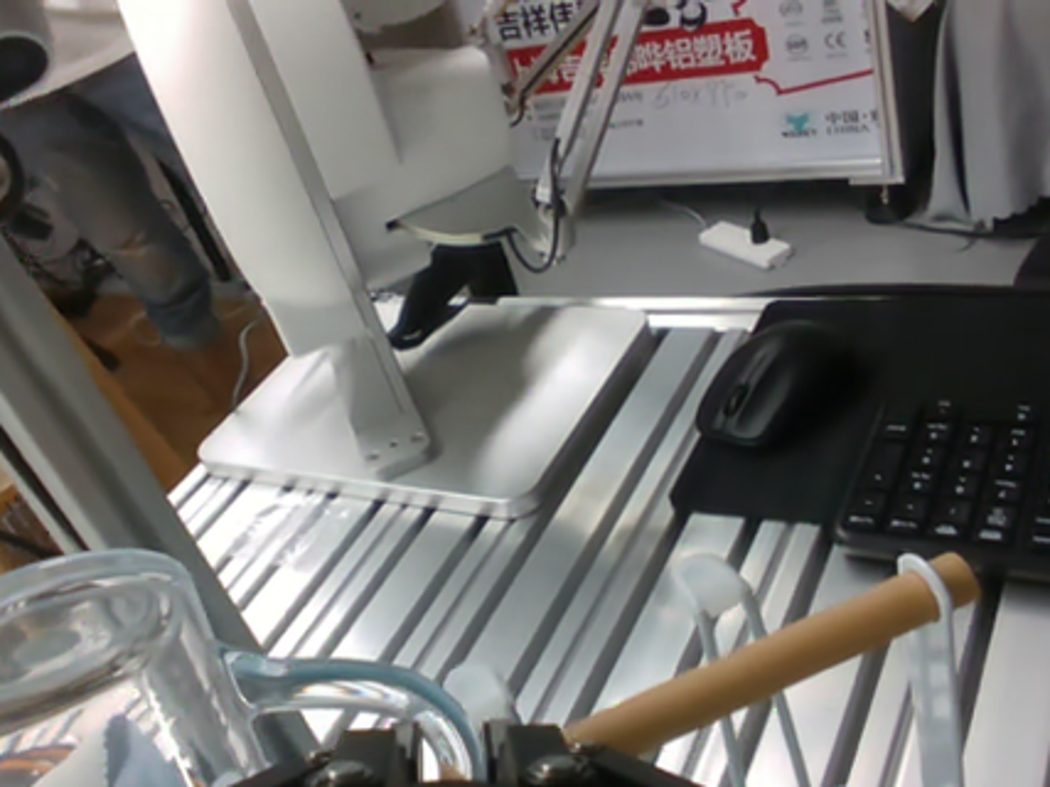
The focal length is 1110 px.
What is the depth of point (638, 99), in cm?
247.5
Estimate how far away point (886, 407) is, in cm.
60.4
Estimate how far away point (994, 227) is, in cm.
218.6
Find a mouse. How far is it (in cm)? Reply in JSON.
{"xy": [788, 372], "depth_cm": 62.7}
